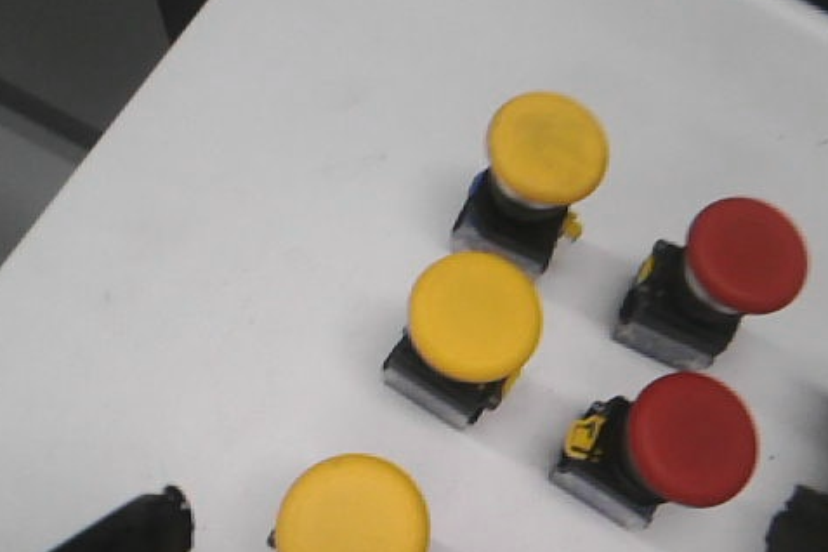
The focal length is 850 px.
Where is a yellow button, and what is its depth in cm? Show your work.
Location: (354, 519)
Edges: (276, 530), (427, 530)
Size in pixels = 427 - 276 = 151 px
Actual size: about 3.7 cm
Depth = focal length * actual size / size in pixels = 850 * 3.7 / 151 = 20.8 cm
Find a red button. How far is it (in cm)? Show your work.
Location: (690, 427)
Edges: (691, 372), (691, 506)
Size in pixels = 506 - 372 = 134 px
Actual size: about 3.7 cm
Depth = focal length * actual size / size in pixels = 850 * 3.7 / 134 = 23.5 cm
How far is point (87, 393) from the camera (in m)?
0.281
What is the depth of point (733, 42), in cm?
36.9
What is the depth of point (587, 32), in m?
0.357
